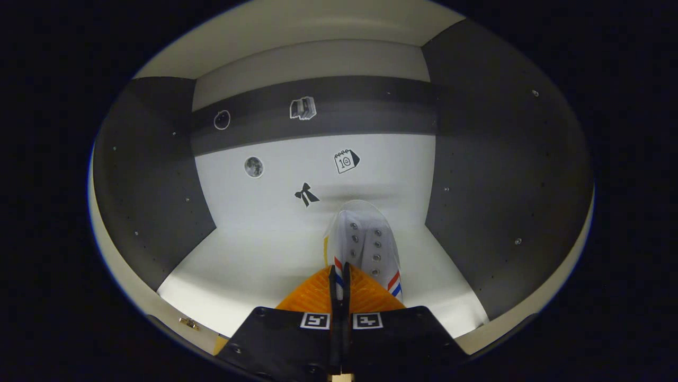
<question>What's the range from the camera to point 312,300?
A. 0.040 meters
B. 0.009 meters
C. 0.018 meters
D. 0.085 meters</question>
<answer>D</answer>
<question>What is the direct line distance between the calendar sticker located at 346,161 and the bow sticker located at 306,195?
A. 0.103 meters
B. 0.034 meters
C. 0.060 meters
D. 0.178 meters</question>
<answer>A</answer>
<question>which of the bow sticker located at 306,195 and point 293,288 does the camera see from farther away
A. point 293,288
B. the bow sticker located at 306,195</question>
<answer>B</answer>
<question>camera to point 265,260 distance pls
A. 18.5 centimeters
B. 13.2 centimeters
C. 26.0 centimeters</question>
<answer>C</answer>
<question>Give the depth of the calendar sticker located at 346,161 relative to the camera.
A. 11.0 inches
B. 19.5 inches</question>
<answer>A</answer>
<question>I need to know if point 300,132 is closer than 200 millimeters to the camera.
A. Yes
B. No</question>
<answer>B</answer>
